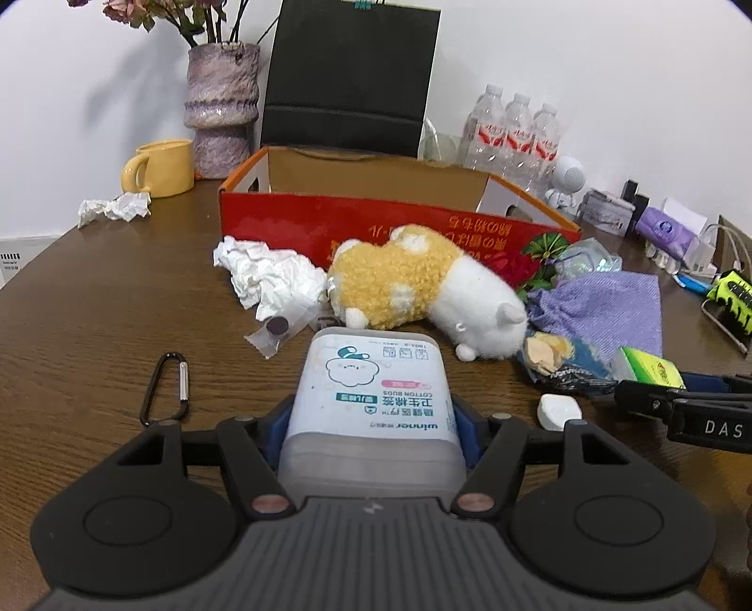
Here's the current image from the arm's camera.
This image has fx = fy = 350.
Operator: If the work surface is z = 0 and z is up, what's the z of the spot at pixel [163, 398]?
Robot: 0.0 cm.
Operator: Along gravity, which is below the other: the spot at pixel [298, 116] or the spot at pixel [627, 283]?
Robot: The spot at pixel [627, 283].
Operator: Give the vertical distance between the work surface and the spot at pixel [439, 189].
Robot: 3.4 cm.
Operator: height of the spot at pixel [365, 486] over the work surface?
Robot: 5.0 cm.
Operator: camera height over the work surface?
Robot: 14.5 cm.
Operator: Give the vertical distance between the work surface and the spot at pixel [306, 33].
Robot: 25.4 cm.
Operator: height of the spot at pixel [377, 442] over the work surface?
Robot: 5.1 cm.
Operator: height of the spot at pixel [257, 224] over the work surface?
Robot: 4.7 cm.
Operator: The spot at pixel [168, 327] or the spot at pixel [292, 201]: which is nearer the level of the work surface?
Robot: The spot at pixel [168, 327].
